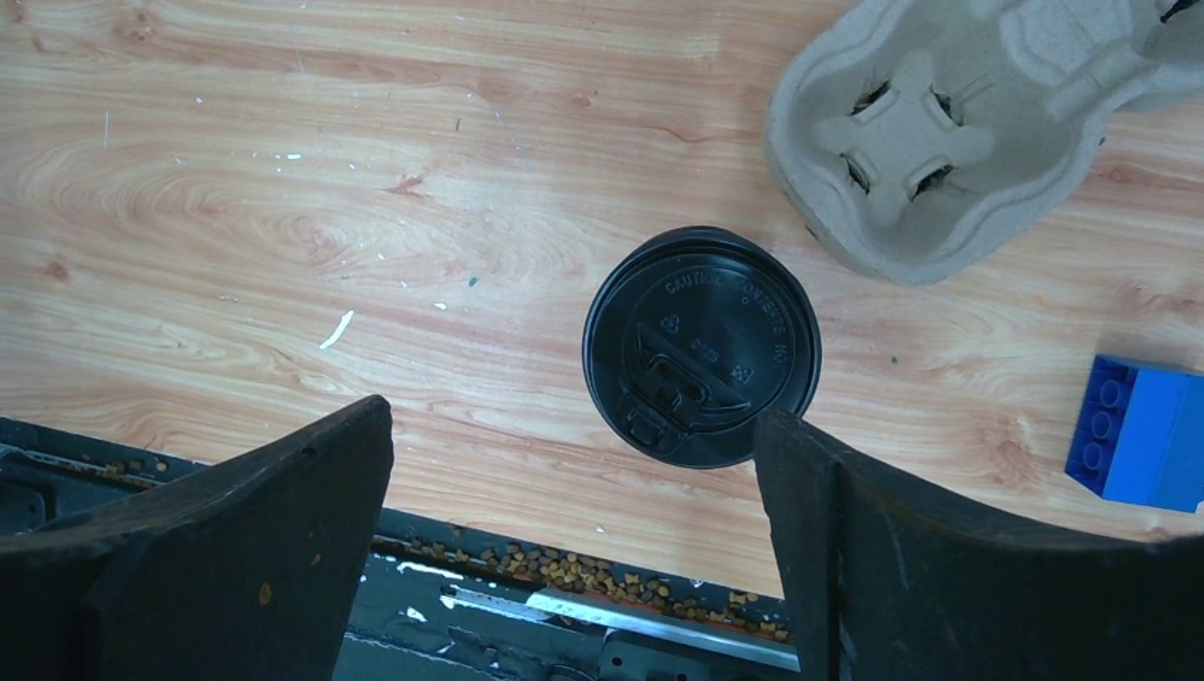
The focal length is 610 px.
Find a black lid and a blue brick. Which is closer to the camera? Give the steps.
Black lid: pixel (702, 345), depth ≈ 21.8 cm
Blue brick: pixel (1143, 433), depth ≈ 27.5 cm
Depths: 21.8 < 27.5
Closer: black lid
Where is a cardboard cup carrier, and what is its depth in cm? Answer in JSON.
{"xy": [966, 128], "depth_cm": 26.0}
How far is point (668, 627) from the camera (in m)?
0.374
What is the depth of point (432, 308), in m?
0.362
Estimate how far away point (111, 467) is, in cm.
43.8
